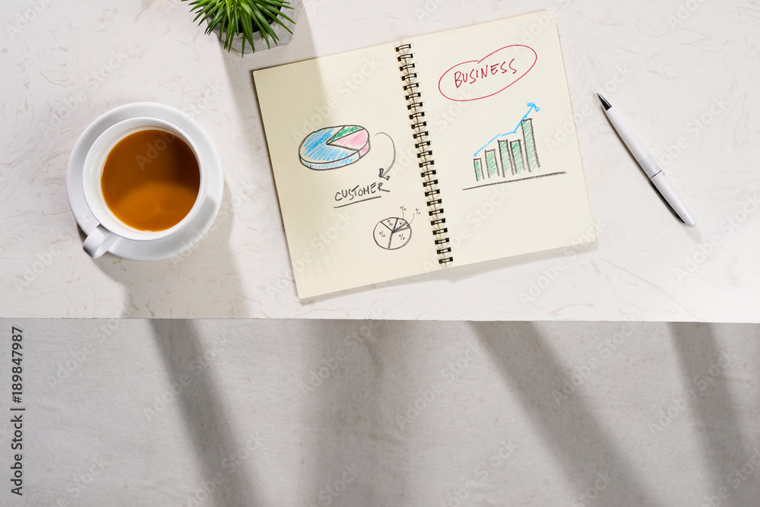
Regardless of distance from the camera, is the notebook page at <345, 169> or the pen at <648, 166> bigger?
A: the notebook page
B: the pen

A

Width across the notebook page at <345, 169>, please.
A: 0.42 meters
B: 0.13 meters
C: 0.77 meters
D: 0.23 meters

B

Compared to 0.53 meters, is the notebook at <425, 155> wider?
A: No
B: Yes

A

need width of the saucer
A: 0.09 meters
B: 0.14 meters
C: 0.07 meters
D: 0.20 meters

B

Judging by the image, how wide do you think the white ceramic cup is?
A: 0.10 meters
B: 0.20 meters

A

